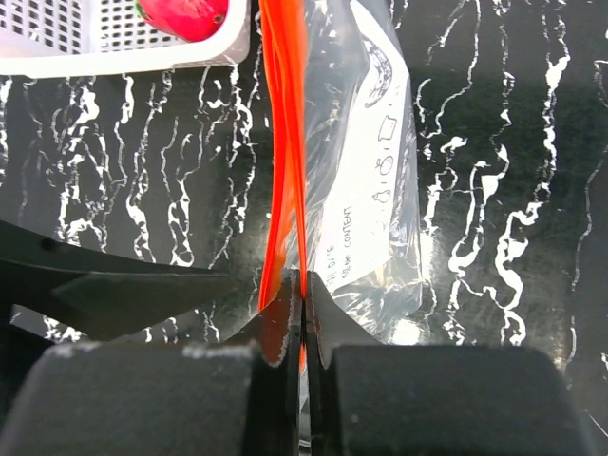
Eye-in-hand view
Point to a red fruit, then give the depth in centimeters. (185, 17), 31.3 cm
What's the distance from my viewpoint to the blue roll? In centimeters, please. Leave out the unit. No blue roll visible.
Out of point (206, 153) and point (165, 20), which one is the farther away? point (206, 153)
